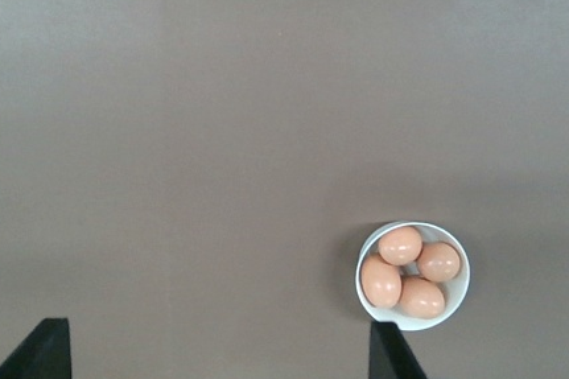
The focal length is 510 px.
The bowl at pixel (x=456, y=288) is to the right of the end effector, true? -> Yes.
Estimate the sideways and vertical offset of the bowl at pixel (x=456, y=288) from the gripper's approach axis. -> 22.3 cm right and 13.3 cm down.
